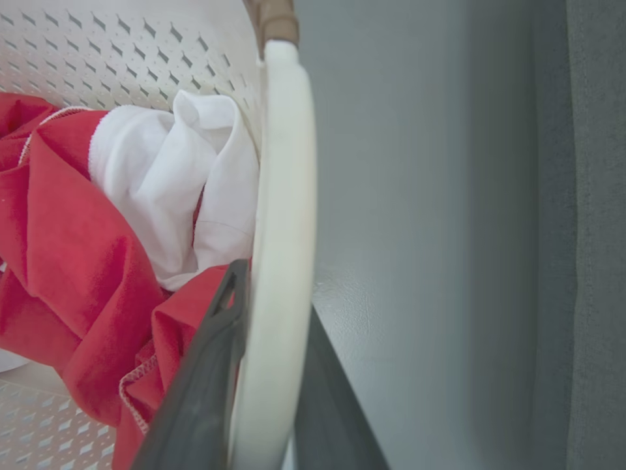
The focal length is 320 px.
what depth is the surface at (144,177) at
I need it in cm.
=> 15.4 cm
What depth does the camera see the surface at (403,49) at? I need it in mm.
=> 220 mm
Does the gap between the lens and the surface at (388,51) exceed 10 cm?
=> yes
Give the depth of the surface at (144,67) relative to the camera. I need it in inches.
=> 6.4 in
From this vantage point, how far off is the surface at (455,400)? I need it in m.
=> 0.190 m
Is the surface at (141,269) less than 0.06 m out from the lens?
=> no
